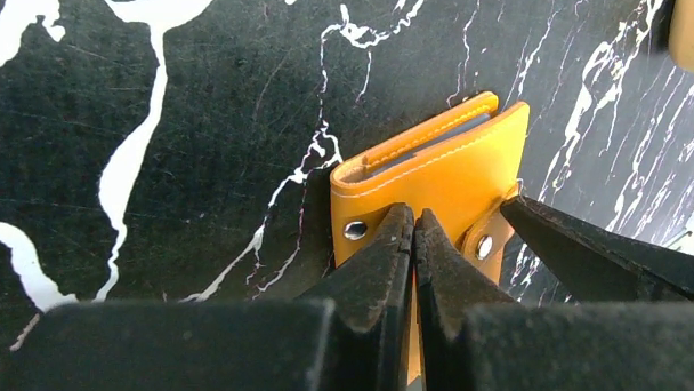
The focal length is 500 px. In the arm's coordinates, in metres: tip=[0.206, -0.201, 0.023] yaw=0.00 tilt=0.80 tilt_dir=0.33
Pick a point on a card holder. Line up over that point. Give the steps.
Card holder: at (443, 169)
Spot straight below the gripper: (386, 195)
Error right in the picture ≈ 0.014 m
Error up in the picture ≈ 0.009 m
Picture right, in the arm's axes = (cos(yaw), sin(yaw)) = (cos(0.00), sin(0.00)) = (1.000, 0.000)
Picture up, in the arm's axes = (-sin(yaw), cos(yaw)) = (0.000, 1.000)
Move = error right × picture right + error up × picture up = 0.014 × (1.000, 0.000) + 0.009 × (0.000, 1.000) = (0.014, 0.009) m
Goal = tip + move = (0.206, -0.201) + (0.014, 0.009) = (0.220, -0.192) m
Length of the move = √(0.014² + 0.009²) = 0.017 m
Already lined up (within 0.02 m)? 0.017 < 0.02, so yes
